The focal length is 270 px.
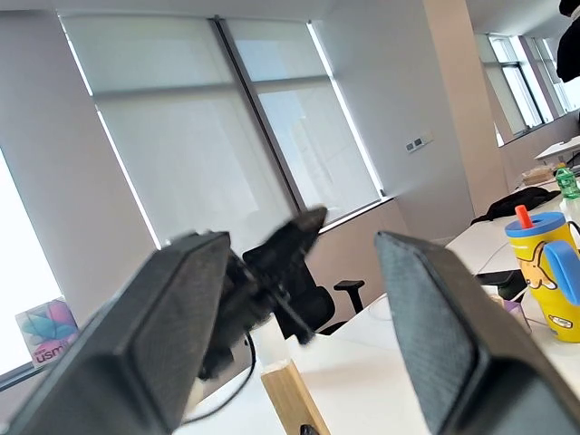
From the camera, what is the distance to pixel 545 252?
0.42 meters

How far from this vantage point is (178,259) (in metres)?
0.07

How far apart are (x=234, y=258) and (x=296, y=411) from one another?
0.22 m

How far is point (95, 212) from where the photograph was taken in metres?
1.45

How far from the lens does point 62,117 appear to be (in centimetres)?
144.2

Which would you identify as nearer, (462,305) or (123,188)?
(462,305)

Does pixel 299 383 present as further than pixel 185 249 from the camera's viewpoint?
Yes

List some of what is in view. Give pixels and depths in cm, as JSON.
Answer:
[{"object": "leg", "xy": [292, 399], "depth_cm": 30.5}]

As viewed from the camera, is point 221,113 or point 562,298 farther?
point 221,113

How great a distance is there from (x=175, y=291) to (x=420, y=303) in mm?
63

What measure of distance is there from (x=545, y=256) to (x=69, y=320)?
1752 millimetres

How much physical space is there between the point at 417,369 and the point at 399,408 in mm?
488

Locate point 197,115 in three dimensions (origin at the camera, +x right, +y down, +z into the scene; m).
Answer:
(-0.693, -0.808, 1.939)

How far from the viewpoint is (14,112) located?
1329 millimetres

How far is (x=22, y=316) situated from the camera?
1239mm

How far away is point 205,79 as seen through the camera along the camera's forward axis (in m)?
2.01

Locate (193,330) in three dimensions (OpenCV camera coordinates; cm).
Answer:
(-2.9, 2.8, 7.7)

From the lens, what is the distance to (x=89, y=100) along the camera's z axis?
60.14 inches
